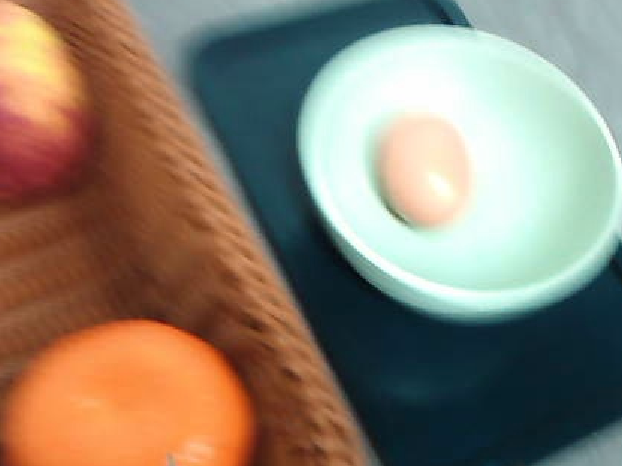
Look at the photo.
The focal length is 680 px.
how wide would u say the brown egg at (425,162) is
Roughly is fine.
For the brown egg at (425,162), the width is 0.05 meters.

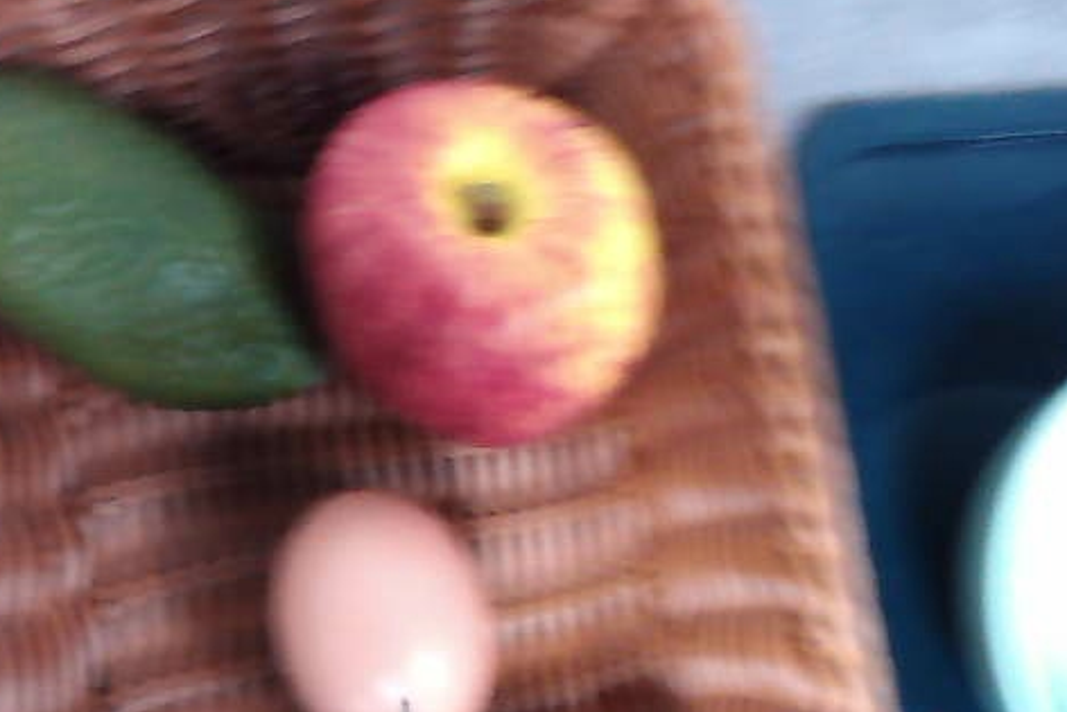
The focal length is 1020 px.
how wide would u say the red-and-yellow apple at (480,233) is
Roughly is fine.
For the red-and-yellow apple at (480,233), the width is 0.07 meters.

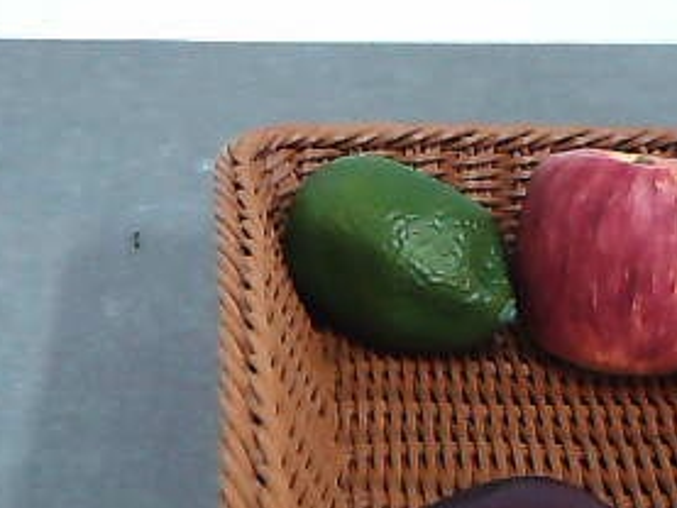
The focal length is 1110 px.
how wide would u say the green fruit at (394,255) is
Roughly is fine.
For the green fruit at (394,255), the width is 0.06 meters.

